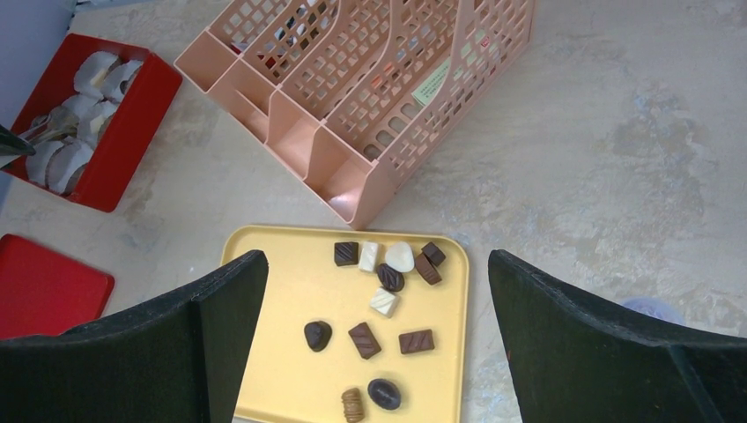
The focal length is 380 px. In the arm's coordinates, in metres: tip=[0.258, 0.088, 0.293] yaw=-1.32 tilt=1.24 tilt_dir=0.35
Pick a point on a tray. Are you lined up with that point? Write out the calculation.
Tray: at (283, 353)
Spot straight below the gripper: (449, 314)
Error right in the picture ≈ -0.192 m
Error up in the picture ≈ -0.042 m
Picture right, in the arm's axes = (cos(yaw), sin(yaw)) = (cos(-1.32), sin(-1.32)) = (0.248, -0.969)
Picture up, in the arm's axes = (-sin(yaw), cos(yaw)) = (0.969, 0.248)
Move = error right * picture right + error up * picture up = -0.192 * (0.248, -0.969) + (-0.042) * (0.969, 0.248) = (-0.088, 0.176) m
Target = tip + move = (0.258, 0.088) + (-0.088, 0.176) = (0.170, 0.264) m
Length of the move = sqrt((-0.088)^2 + 0.176^2) = 0.197 m
Lined up (within 0.02 m)? 0.197 >= 0.02, so no
